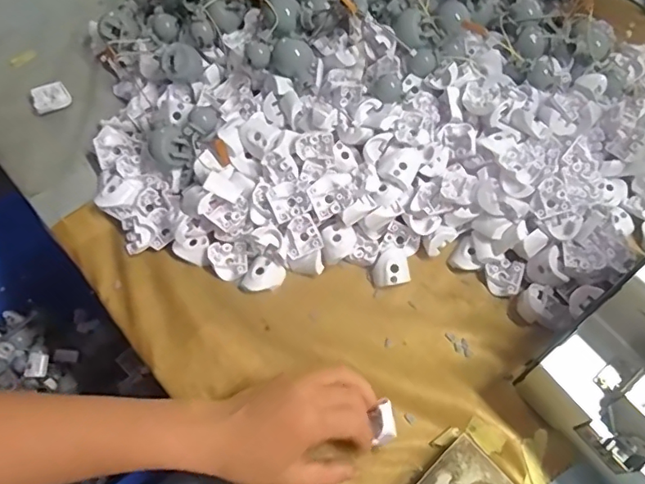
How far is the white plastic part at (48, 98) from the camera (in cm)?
52.2
